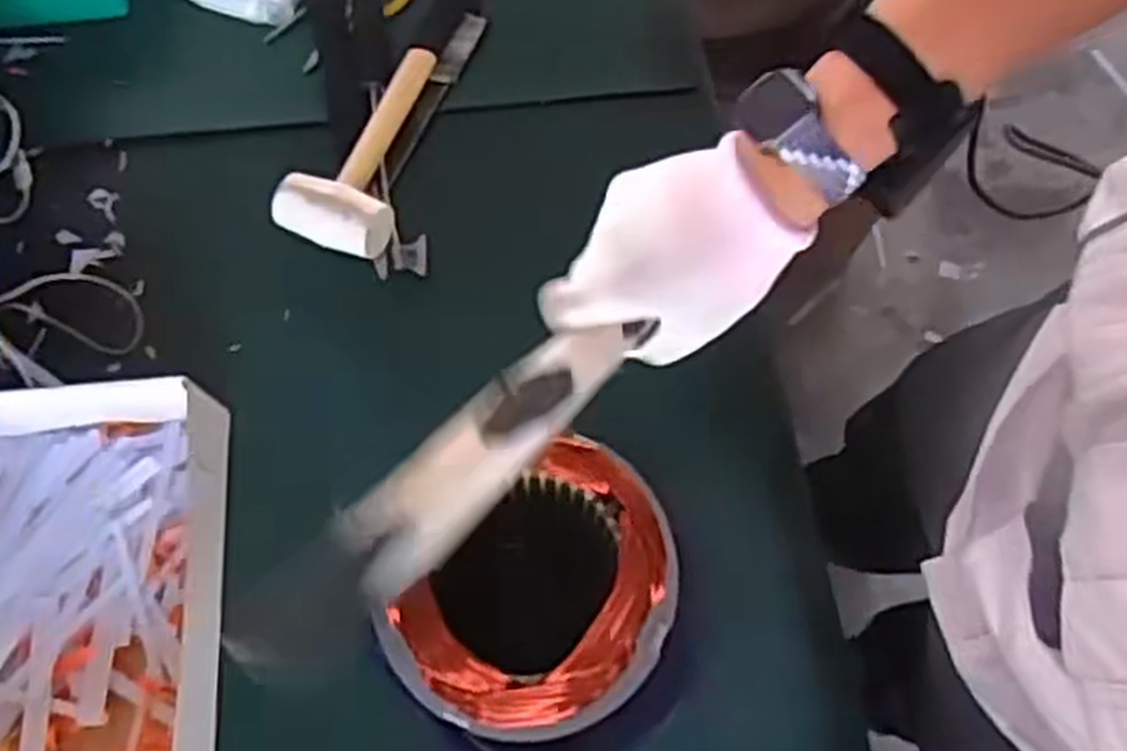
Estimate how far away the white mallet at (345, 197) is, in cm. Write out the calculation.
Opposite edges: (414, 47), (361, 260)
Physical size ≈ 16.4 cm
Size in the image = √((414 − 361)² + (260 − 47)²) = 219 px
Focal length ≈ 1010 px
Depth = focal length × physical size ÷ size in the image = 1010 × 16.4 ÷ 219 = 75.6 cm
